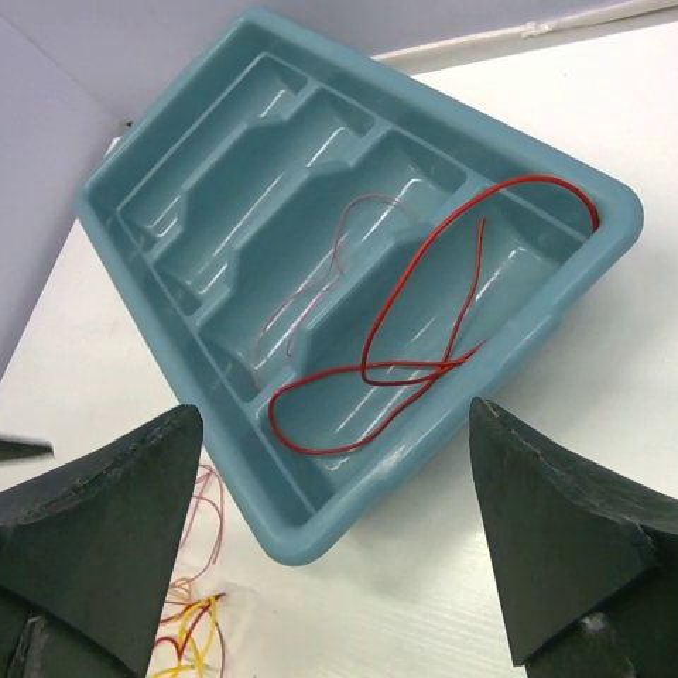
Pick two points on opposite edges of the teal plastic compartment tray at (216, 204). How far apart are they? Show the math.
Physical size ≈ 29.3 cm
Edges: (176, 394), (465, 106)
Size in the image = √((465 − 176)² + (394 − 106)²) = 408 px
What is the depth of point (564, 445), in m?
0.36
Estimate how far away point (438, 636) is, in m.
0.35
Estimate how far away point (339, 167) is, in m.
0.48
